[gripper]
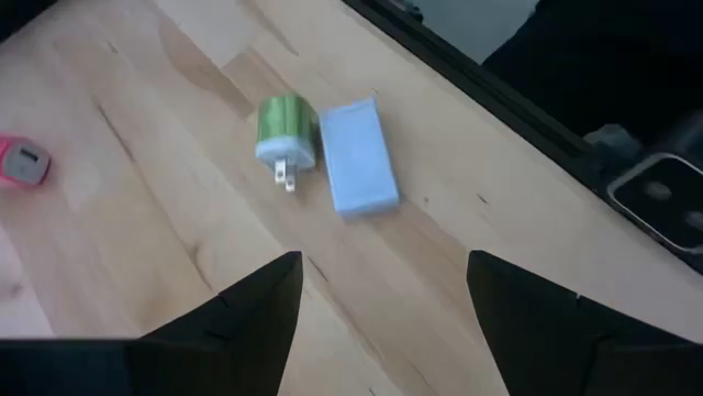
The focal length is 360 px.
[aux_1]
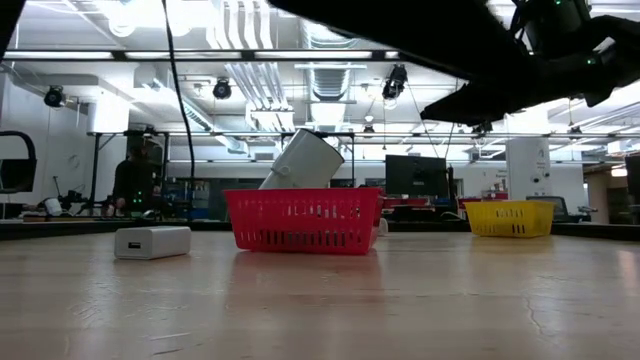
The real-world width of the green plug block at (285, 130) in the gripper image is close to 2.9 cm.
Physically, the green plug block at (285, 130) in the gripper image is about 4.8 cm in length.
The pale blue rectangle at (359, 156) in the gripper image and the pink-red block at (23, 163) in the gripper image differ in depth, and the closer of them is the pale blue rectangle.
